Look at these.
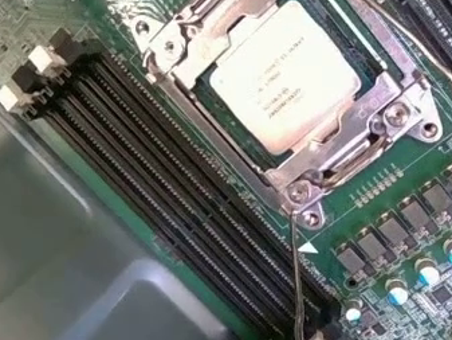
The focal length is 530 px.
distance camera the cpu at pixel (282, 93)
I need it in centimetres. 18.7 cm
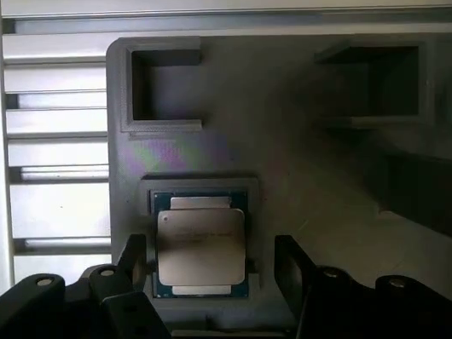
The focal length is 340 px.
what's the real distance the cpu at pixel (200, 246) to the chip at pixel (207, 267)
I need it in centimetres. 1.0 cm
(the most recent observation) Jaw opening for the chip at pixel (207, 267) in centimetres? 4.2 cm
